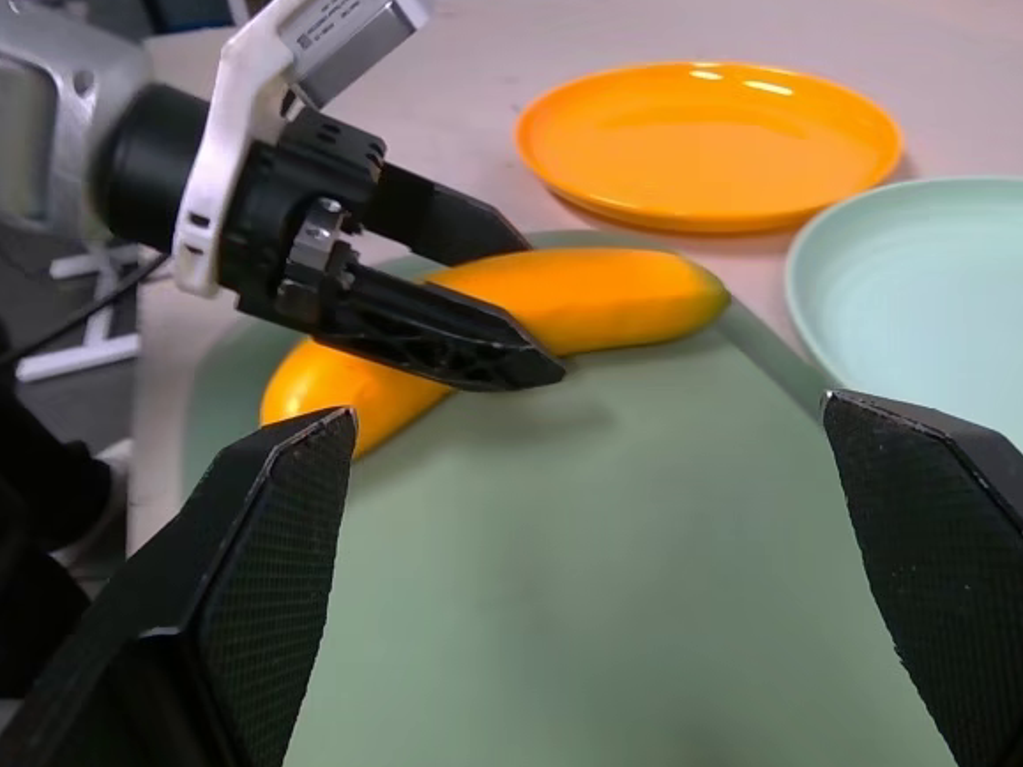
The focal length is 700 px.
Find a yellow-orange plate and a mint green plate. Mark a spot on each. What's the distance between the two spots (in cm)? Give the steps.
Yellow-orange plate: pixel (742, 122), depth ≈ 41.2 cm
Mint green plate: pixel (893, 318), depth ≈ 25.7 cm
Difference in the image plane ≈ 13.0 cm
Depth difference = 41.2 - 25.7 = 15.5 cm
Straight-line distance = √(difference in the image plane² + depth difference²) = √(13.0² + 15.5²) = 20.2 cm
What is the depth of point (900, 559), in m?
0.082
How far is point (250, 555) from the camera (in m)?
0.065
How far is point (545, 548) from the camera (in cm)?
20.1
